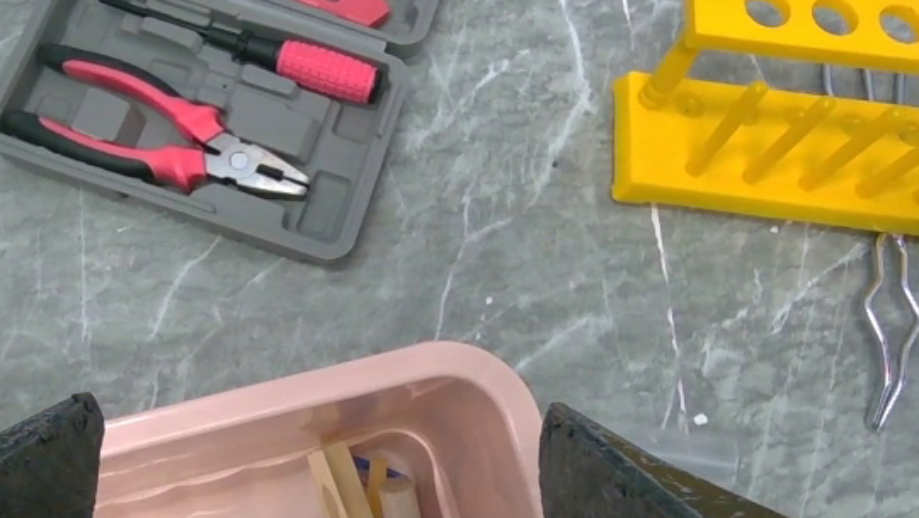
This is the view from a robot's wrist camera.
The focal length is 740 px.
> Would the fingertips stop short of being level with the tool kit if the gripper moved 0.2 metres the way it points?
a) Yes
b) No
a
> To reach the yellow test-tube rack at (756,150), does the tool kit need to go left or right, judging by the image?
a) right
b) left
a
